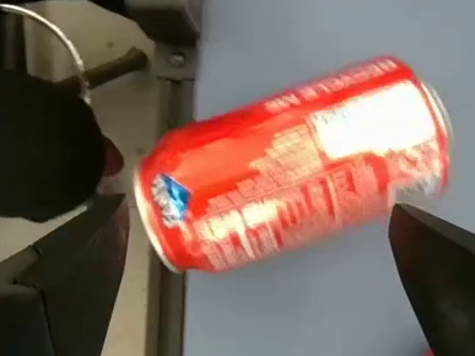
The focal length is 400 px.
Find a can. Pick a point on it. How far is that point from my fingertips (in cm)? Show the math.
Where the fingertips would meet: at (264, 221), depth: about 10.9 cm
Can: at (275, 174), depth: about 14.1 cm
Forward = object depth - fingertip depth = 14.1 - 10.9 = 3.2 cm
Right of the fingertips: about 0.7 cm
Down from the fingertips: about -1.1 cm
Total distance = sqrt(forward^2 + right^2 + down^2) = sqrt(3.2^2 + 0.7^2 + (-1.1)^2) = 3.5 cm
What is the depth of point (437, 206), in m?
0.202
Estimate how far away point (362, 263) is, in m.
0.201
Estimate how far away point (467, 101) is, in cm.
20.6
